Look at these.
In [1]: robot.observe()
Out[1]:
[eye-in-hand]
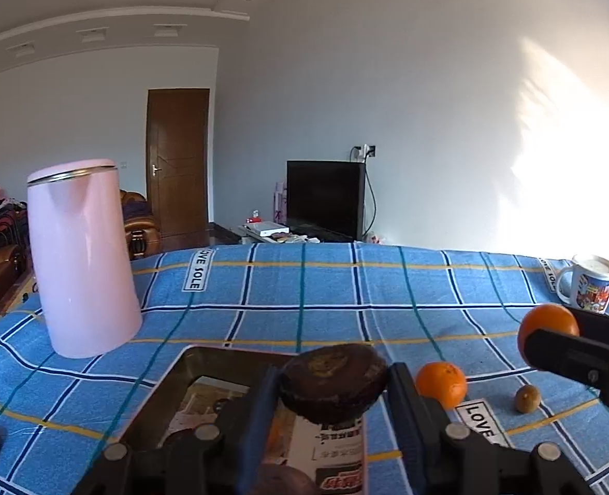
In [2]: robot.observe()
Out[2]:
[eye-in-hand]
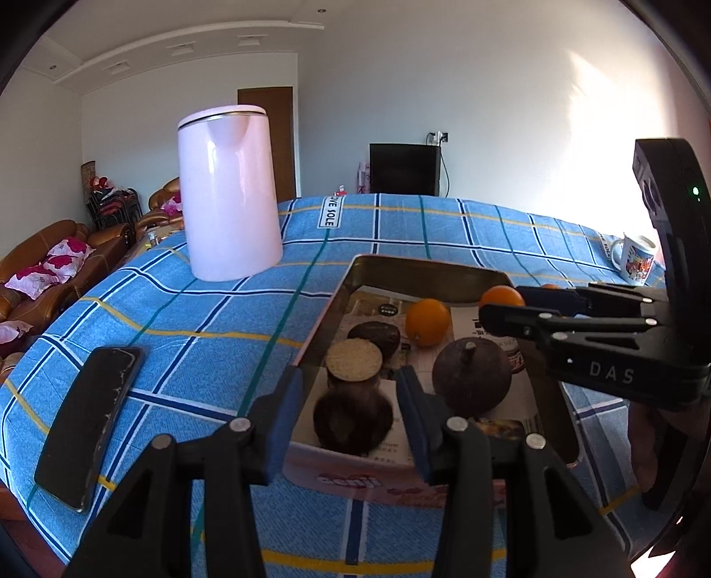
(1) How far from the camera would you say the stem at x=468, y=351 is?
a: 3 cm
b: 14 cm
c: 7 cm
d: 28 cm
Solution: b
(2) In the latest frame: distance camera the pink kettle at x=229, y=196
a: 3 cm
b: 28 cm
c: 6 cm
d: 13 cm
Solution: b
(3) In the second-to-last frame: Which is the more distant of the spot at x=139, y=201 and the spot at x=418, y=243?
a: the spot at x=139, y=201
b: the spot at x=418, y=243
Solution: a
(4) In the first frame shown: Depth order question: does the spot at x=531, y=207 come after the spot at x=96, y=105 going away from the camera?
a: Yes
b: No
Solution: b
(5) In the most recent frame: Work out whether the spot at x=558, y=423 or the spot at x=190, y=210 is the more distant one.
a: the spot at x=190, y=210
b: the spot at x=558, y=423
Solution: a
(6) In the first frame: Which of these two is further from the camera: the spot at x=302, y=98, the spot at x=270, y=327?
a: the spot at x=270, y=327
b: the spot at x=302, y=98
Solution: b
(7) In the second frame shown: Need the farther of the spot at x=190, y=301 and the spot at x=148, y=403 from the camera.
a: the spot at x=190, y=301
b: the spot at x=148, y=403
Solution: a
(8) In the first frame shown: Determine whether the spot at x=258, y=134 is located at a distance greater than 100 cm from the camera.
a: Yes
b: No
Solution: a
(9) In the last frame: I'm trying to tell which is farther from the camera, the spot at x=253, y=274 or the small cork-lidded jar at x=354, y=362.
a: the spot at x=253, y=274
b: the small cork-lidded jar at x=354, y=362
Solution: a
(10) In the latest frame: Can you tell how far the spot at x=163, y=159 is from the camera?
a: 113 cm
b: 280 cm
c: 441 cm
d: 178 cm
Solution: b
